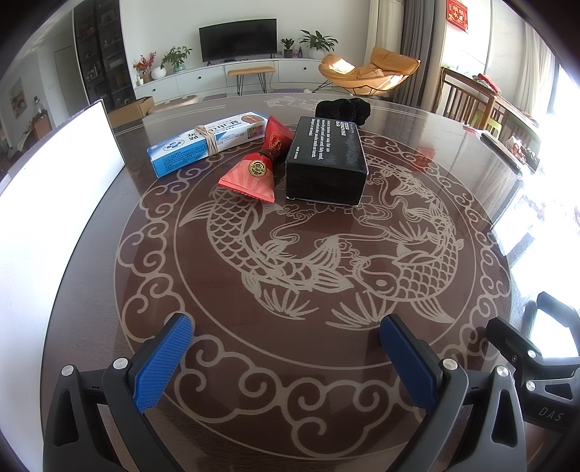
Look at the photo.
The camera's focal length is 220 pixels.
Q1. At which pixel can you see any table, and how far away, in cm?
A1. x=435, y=225, 15 centimetres

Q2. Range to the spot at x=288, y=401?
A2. around 9 centimetres

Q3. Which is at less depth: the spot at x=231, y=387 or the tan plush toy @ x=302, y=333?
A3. There isn't a tan plush toy in this view.

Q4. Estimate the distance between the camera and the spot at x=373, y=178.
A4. around 18 centimetres

